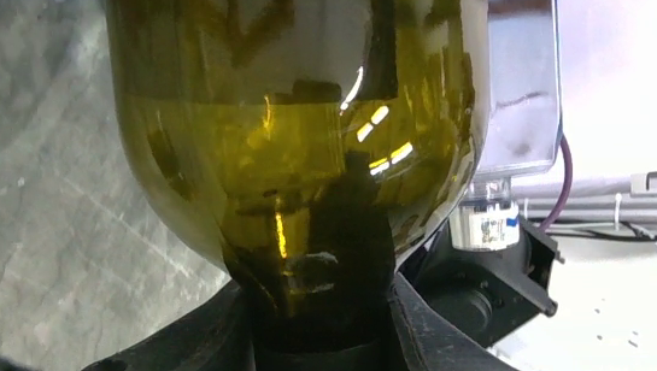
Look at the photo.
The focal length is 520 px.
> closer one? the surface at [470, 78] / the surface at [608, 194]
the surface at [470, 78]
> What distance is the surface at [234, 54] from the camera at? A rough figure will do. Don't use digits.
eighty-one millimetres
> Please compute the straight-line distance between the surface at [470, 78] and the surface at [212, 31]. A rough figure will do. Don't use digits.
forty-six millimetres
> For this image, is the surface at [531, 28] less than 400 millimetres away from the camera? Write 1 for yes and 0 for no.
1
